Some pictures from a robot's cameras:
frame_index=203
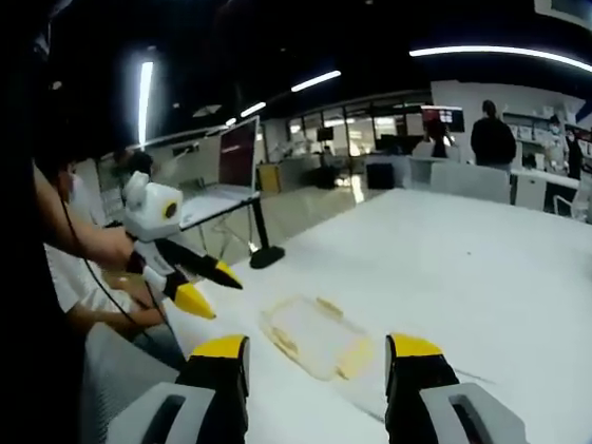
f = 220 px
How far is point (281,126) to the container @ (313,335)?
19.1 feet.
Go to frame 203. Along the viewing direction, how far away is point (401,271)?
1.4 feet.
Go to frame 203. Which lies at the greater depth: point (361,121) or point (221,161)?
Point (361,121).
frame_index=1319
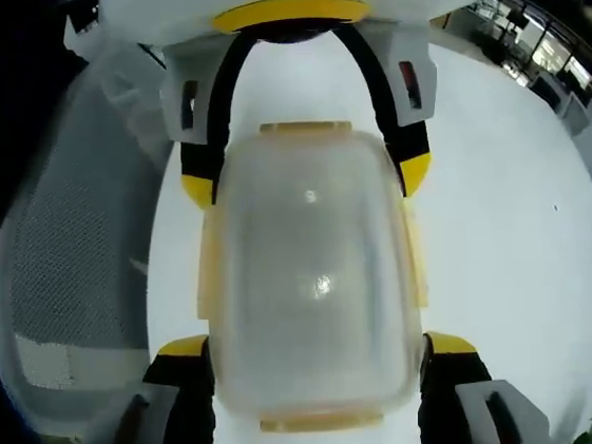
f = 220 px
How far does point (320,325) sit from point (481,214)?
0.7 feet.
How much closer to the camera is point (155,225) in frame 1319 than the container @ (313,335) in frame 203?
0.4 feet.
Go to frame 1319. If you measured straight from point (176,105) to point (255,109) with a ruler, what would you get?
0.7 feet.
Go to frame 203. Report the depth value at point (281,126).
17.9 feet.
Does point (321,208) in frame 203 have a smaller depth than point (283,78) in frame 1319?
No.
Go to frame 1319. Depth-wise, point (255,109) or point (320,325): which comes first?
Point (320,325).
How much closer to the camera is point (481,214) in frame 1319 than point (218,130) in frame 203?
15.6 feet.
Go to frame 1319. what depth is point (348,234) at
0.5 feet.
